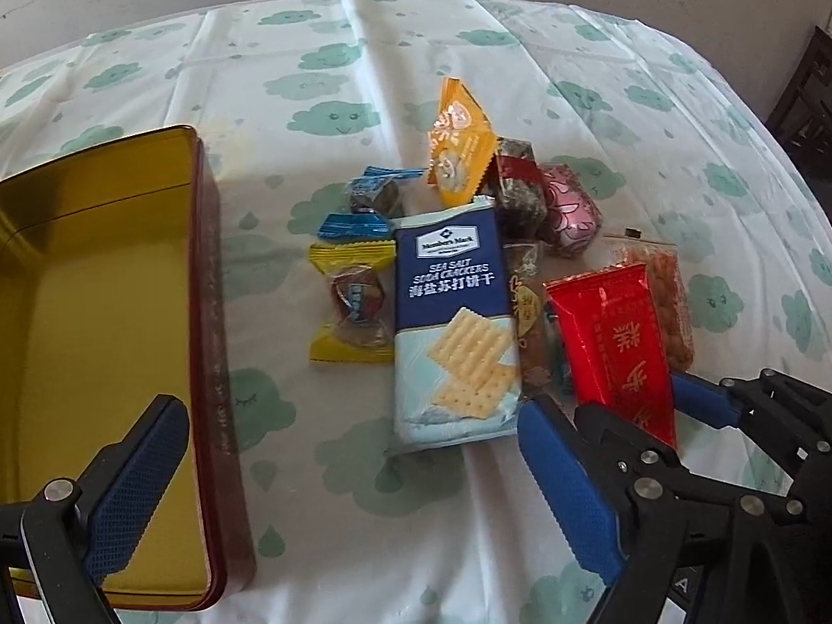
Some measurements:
Question: How much jaw opening does the cracker pack at x=455, y=324 require? [inches]
Answer: 2.0 inches, roughly.

